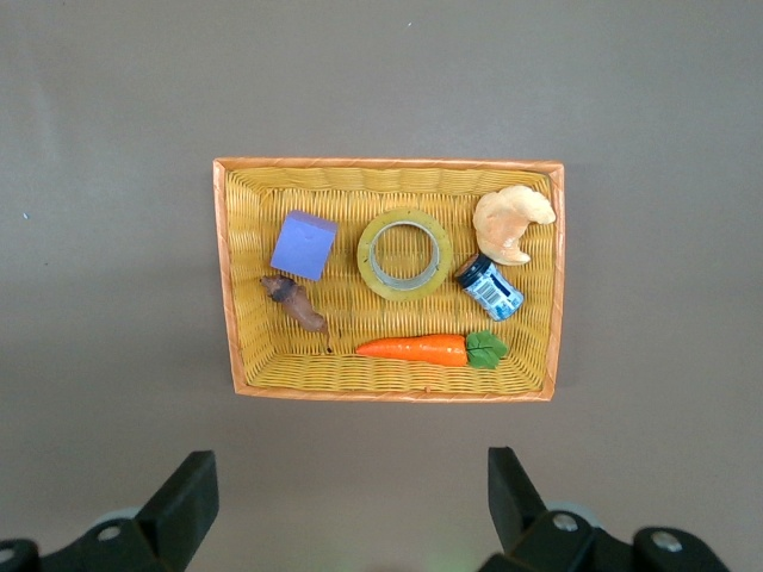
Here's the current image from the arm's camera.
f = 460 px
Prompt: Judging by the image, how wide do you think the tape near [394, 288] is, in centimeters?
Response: I'd put it at 11.4 centimeters.

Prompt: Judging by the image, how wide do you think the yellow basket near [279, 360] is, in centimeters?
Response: I'd put it at 39.4 centimeters.

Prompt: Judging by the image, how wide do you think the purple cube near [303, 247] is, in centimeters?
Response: I'd put it at 6.0 centimeters.

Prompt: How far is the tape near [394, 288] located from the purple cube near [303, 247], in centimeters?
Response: Approximately 12.1 centimeters.

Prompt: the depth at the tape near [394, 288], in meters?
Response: Roughly 0.566 meters from the viewpoint.

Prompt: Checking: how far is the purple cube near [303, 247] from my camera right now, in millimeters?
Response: It's roughly 528 millimeters from the lens.

